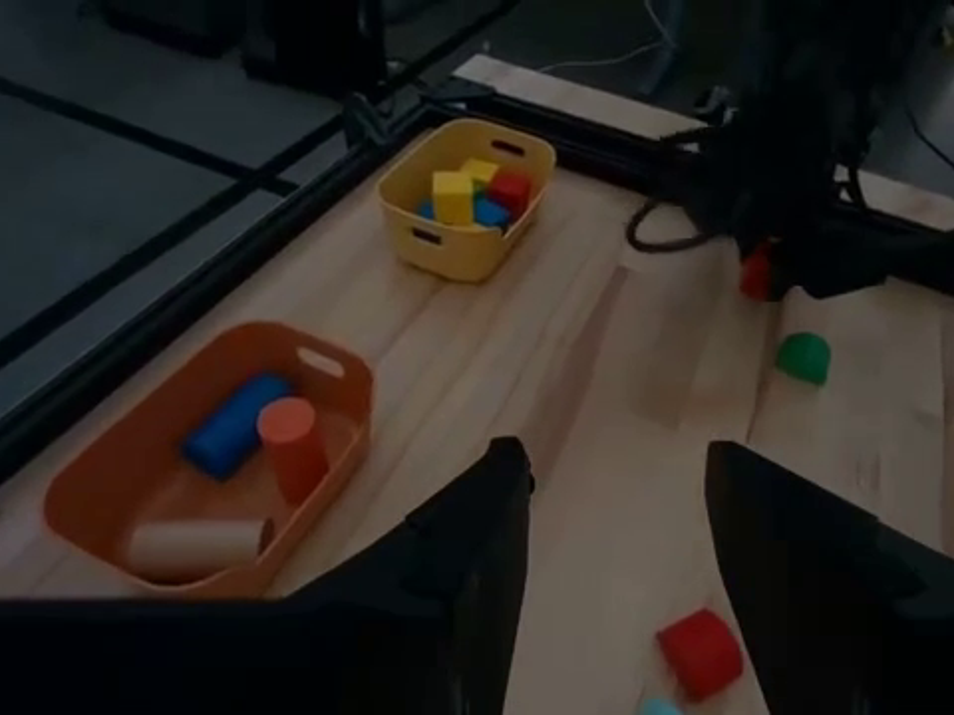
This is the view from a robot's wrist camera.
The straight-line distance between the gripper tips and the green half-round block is 41.6 cm.
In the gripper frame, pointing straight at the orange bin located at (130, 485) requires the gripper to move down.
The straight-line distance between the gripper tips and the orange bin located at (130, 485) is 33.7 cm.
